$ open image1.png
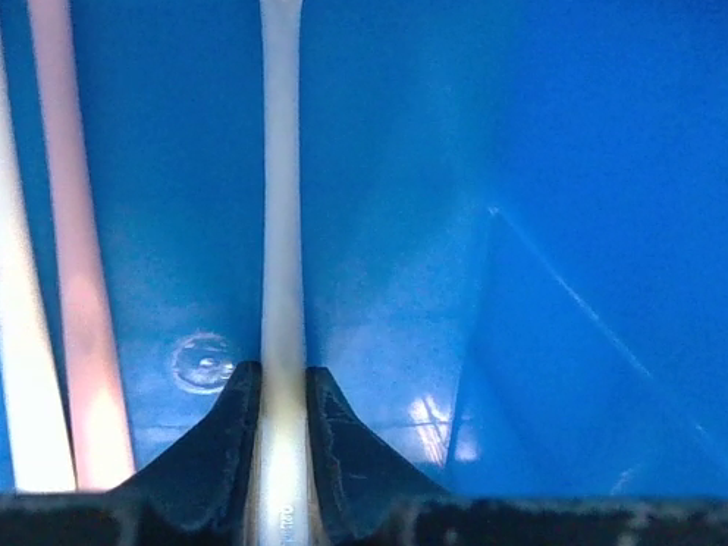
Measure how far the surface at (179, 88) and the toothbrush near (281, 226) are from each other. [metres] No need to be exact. 0.03 meters
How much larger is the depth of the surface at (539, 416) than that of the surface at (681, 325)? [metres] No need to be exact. 0.04 meters
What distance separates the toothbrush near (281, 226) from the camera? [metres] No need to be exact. 0.13 meters
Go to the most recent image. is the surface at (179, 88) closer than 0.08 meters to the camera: no
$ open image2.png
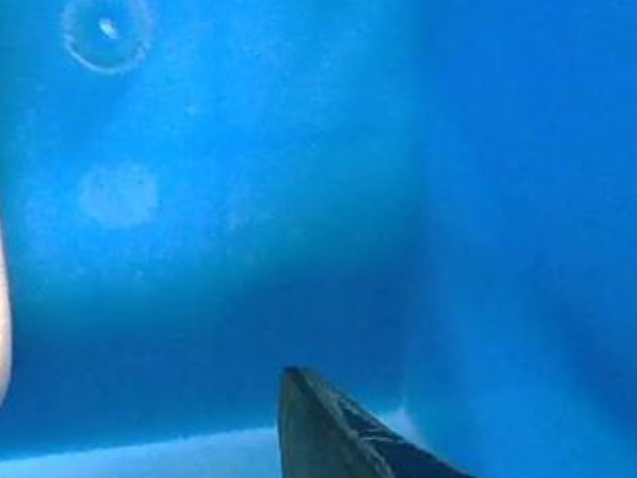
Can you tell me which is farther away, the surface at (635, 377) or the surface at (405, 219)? the surface at (405, 219)
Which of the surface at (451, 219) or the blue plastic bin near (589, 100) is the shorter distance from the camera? the blue plastic bin near (589, 100)
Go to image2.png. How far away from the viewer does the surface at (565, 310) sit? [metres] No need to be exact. 0.15 meters
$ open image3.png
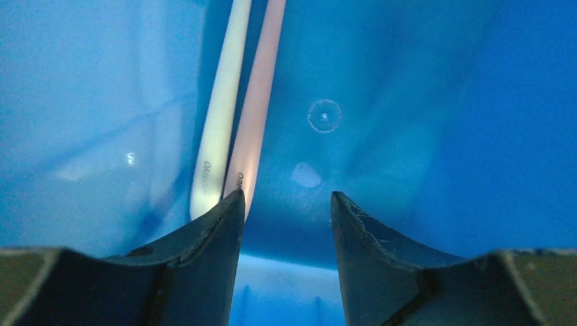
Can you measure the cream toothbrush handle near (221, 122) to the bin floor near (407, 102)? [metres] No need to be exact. 0.10 meters
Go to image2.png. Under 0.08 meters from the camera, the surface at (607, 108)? no
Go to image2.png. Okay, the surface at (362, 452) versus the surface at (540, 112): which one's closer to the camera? the surface at (362, 452)
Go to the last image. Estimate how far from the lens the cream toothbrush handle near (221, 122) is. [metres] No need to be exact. 0.15 meters
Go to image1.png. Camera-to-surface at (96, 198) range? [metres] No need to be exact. 0.12 meters
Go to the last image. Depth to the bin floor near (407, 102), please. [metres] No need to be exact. 0.15 meters
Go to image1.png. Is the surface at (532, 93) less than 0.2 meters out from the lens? yes
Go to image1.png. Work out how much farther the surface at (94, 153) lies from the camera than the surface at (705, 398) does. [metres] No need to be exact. 0.02 meters
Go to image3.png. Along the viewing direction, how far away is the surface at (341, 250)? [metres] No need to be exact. 0.12 meters
